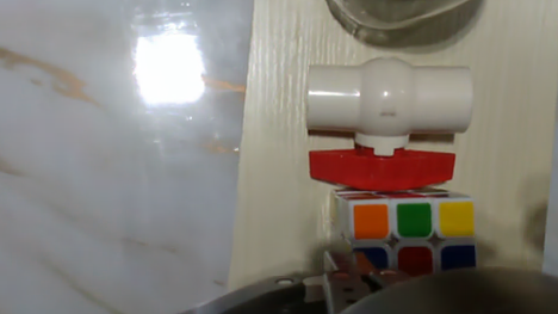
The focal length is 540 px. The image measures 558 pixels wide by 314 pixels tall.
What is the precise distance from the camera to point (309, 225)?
0.956ft

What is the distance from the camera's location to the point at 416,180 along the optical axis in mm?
272

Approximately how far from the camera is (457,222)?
0.788 feet

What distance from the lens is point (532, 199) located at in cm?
30.1

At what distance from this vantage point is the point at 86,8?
0.408 meters

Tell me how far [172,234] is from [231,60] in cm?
14.3

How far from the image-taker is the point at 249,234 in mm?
290

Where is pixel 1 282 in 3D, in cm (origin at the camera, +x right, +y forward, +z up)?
(-21.2, 40.7, -9.6)

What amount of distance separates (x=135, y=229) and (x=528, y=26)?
0.985ft

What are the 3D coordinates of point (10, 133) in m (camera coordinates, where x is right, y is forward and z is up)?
(-0.207, 0.406, 0.018)

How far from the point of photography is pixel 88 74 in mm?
410

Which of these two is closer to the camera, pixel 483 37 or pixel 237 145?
pixel 483 37

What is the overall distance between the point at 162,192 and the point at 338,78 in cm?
20.7

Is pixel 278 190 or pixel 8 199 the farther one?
pixel 8 199

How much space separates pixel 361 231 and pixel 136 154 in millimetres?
232

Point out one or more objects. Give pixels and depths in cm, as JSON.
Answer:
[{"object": "shelf board", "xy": [280, 161], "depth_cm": 29.0}]

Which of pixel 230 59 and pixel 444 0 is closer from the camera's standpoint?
pixel 444 0

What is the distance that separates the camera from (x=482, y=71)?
0.975 ft
